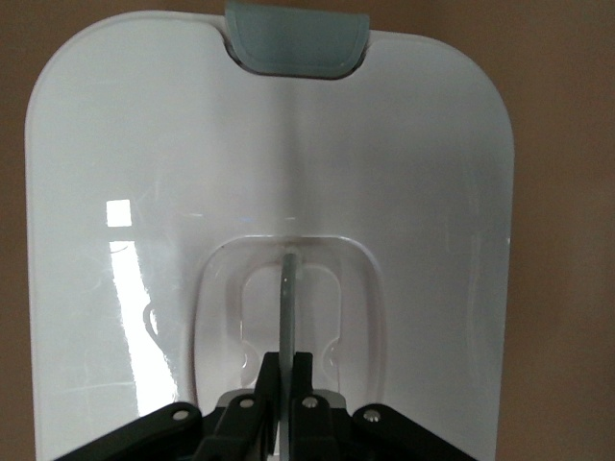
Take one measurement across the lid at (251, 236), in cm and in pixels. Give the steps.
Actual size ≈ 24.4 cm
Opposite edges: (28, 236), (509, 236)
Size in pixels = 509 - 28 = 481 px
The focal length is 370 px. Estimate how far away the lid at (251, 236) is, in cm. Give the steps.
Depth = focal length * actual size / size in pixels = 370 * 24.4 / 481 = 18.8 cm
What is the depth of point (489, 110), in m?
0.196
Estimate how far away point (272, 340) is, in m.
0.195
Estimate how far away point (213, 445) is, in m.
0.090
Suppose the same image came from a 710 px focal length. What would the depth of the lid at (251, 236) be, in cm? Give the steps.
Depth = focal length * actual size / size in pixels = 710 * 24.4 / 481 = 36.0 cm
